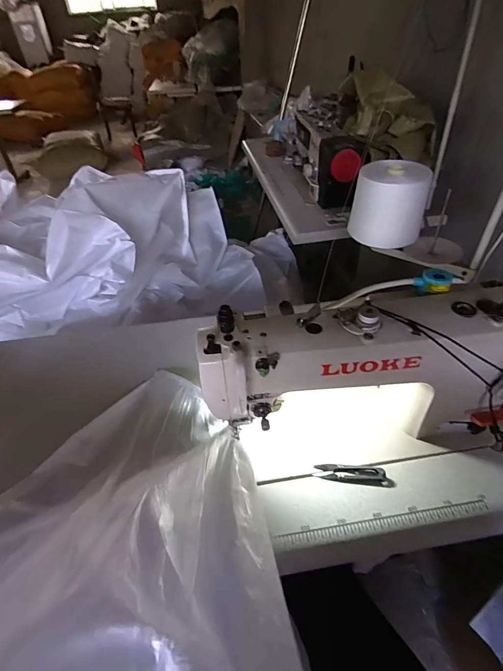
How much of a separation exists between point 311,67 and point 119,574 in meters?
2.789

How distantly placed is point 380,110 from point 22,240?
125.5 cm

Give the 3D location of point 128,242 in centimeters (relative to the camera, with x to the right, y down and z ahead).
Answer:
(-37.2, -28.2, 105.1)

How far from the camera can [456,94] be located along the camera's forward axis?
1025 mm

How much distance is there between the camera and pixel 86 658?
237 mm

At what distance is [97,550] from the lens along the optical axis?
30.3 cm

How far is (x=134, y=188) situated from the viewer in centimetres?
117.1

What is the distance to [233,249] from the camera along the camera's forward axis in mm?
1548

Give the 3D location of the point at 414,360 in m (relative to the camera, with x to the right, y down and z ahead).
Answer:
(0.204, 0.032, 0.437)

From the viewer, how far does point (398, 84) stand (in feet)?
3.637

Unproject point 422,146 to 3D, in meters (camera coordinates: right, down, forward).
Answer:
(0.545, -0.602, 1.112)

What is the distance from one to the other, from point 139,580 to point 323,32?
278.3 cm

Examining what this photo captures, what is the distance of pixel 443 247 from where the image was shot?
81.7cm

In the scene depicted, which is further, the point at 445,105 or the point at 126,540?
the point at 445,105

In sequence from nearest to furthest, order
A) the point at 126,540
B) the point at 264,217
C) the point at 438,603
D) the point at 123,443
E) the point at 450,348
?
1. the point at 126,540
2. the point at 450,348
3. the point at 123,443
4. the point at 438,603
5. the point at 264,217

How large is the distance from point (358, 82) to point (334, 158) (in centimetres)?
27.7

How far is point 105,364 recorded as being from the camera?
2.862 feet

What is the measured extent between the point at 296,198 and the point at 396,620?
148.0 centimetres

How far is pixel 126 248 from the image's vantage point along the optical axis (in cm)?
100.6

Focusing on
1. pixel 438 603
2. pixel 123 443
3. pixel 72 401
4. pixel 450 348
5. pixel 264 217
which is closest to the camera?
pixel 450 348

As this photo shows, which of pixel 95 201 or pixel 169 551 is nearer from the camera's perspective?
pixel 169 551

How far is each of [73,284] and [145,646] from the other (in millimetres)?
919
